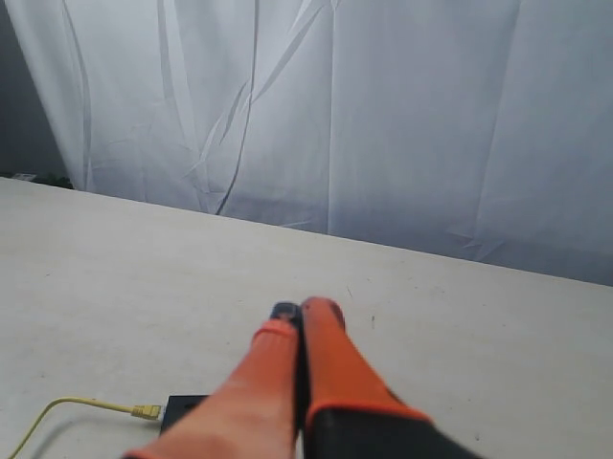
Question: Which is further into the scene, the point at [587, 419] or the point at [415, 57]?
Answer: point at [415, 57]

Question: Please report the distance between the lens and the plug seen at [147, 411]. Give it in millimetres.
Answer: 466

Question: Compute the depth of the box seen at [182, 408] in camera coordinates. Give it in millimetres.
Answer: 462

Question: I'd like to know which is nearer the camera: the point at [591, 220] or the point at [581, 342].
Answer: point at [581, 342]

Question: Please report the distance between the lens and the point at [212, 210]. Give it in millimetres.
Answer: 943

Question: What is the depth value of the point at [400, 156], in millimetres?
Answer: 749

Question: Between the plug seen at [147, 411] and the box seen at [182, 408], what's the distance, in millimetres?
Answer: 35

